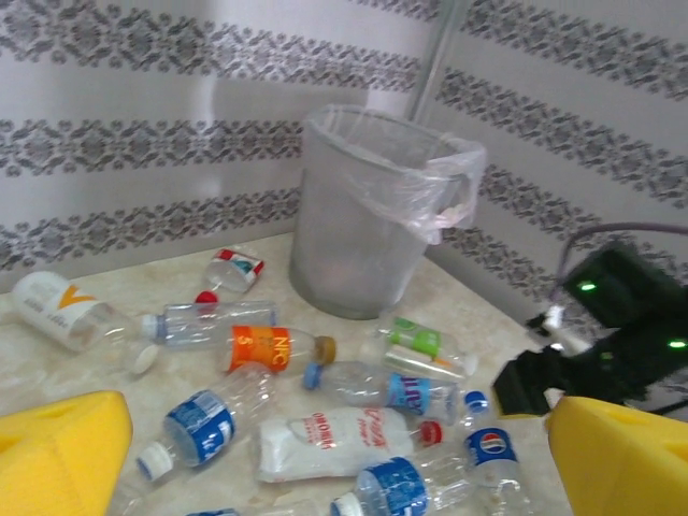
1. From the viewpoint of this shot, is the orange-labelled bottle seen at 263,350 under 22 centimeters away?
No.
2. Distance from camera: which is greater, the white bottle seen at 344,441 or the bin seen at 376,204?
The bin.
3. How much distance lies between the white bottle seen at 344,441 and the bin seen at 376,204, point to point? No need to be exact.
Approx. 29 centimeters.
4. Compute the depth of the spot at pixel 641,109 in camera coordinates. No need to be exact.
Approx. 65 centimeters.
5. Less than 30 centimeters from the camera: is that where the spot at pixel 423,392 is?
No.
